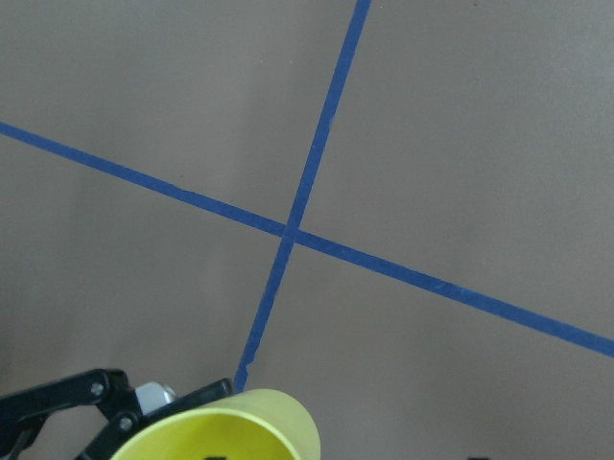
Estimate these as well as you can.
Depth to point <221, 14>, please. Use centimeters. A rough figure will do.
It's roughly 34 cm from the lens.
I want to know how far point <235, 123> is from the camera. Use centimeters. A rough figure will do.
It's roughly 34 cm from the lens.
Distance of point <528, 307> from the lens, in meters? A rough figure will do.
Roughly 0.28 m from the viewpoint.
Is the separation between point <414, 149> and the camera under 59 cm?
yes
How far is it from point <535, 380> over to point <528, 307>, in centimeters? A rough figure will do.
Around 5 cm, point to point.
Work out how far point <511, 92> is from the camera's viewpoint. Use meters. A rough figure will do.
Maybe 0.29 m.
